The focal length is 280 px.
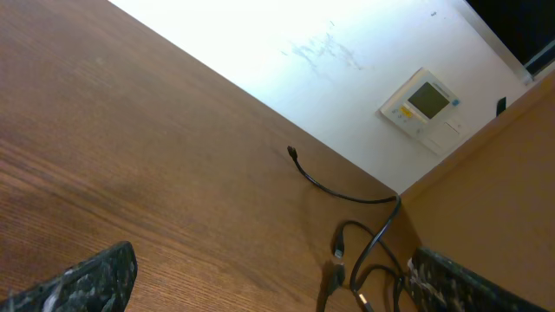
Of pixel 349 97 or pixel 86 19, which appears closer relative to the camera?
pixel 86 19

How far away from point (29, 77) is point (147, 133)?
128mm

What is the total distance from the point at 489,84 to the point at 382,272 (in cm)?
48.6

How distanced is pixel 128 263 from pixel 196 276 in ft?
0.613

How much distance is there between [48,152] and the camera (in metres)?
0.253

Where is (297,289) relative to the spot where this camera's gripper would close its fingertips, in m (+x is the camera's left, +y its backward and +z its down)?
(-0.027, -0.228, 0.120)

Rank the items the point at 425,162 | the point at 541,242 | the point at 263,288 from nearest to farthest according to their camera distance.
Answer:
the point at 263,288, the point at 541,242, the point at 425,162

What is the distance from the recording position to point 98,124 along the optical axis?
31.0 cm

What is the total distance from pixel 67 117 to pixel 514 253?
70.7 centimetres

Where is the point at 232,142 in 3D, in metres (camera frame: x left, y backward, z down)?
(0.067, -0.451, -0.020)

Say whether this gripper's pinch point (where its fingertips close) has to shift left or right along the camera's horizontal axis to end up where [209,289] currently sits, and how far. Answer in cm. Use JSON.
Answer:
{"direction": "left", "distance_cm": 6.0}

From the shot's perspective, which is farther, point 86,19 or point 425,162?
point 425,162

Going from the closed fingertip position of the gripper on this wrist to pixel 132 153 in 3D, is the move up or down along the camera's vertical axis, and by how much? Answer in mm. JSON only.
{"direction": "up", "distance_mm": 36}

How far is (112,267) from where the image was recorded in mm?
81

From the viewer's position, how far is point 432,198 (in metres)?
0.689

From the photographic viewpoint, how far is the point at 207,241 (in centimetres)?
29.3

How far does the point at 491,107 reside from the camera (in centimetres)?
64.8

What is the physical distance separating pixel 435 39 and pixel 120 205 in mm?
625

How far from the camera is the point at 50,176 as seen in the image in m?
0.239

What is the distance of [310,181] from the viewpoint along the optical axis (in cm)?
52.1

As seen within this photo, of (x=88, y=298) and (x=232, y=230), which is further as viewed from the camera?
(x=232, y=230)

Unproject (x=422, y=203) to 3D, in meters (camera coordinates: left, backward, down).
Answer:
(-0.372, -0.705, 0.121)

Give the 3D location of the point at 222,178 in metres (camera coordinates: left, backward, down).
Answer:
(0.070, -0.376, 0.031)

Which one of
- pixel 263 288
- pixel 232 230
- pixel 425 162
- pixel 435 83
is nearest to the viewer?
pixel 263 288

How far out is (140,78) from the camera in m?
0.417

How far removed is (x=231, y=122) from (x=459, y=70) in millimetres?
500

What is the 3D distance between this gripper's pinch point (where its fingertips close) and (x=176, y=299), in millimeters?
183
